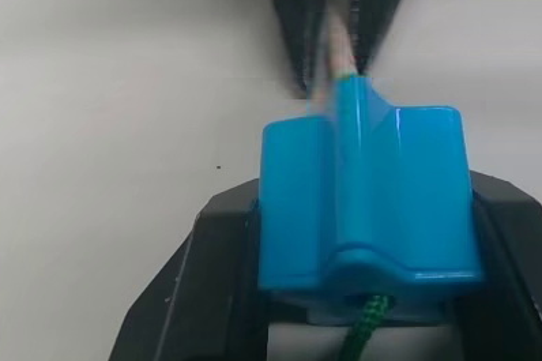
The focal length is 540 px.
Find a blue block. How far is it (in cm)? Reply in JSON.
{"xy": [365, 196], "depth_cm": 7.1}
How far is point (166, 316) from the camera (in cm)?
6.3
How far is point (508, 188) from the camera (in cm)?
7.9
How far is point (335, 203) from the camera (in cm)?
7.2
